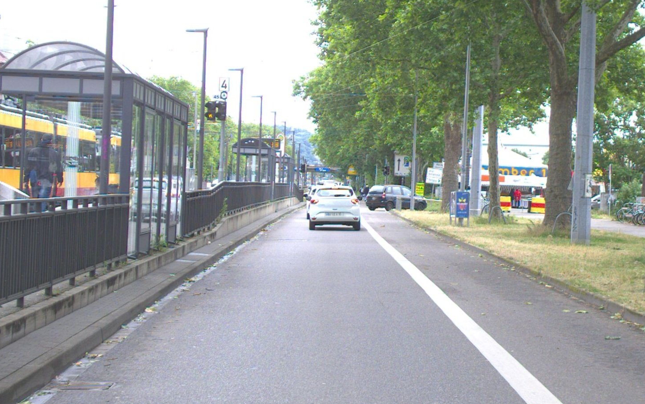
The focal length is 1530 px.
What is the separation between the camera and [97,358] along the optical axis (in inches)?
521

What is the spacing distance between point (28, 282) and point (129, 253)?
20.8ft

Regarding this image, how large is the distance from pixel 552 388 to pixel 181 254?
1418cm

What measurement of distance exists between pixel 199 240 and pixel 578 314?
12.1 m

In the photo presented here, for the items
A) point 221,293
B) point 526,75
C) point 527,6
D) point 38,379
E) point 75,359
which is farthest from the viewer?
point 526,75

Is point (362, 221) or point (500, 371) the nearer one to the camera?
point (500, 371)

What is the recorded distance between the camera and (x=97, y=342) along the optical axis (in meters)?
13.6

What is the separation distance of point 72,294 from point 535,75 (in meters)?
42.4

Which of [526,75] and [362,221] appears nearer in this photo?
[362,221]

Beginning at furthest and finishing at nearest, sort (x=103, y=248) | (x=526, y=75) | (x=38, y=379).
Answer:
(x=526, y=75), (x=103, y=248), (x=38, y=379)

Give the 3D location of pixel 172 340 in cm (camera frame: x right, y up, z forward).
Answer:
(-148, -135, 1501)

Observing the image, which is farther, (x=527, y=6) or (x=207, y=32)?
(x=527, y=6)

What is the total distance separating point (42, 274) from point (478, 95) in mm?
51326

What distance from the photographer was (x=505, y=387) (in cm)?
1184

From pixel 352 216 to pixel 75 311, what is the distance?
35.5m

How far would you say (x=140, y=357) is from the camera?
1365 centimetres

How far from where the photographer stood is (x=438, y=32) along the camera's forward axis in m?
55.4

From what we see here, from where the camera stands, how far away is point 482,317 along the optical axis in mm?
17924

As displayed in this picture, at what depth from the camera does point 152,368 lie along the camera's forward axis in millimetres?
12878

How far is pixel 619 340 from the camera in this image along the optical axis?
15.6 m

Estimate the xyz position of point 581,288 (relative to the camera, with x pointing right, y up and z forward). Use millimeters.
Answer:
(3664, -1216, 21561)

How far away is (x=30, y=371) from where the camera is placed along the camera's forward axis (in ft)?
37.2

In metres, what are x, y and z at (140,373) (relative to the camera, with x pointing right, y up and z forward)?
(-1.49, -1.39, 12.49)
